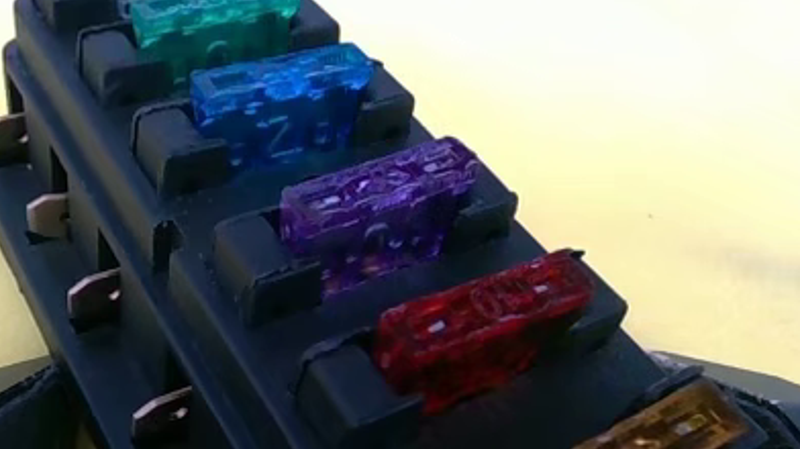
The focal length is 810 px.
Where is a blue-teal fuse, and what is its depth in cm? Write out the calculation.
Pixel: (284, 105)
Edges: (277, 57), (295, 154)
Size in the image = √((295 - 277)² + (154 - 57)²) = 99 px
Actual size ≈ 1.2 cm
Depth = focal length · actual size / size in the image = 810 · 1.2 / 99 = 9.8 cm
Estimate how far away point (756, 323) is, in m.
0.126
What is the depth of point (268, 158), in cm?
9.5
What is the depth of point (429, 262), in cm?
8.8
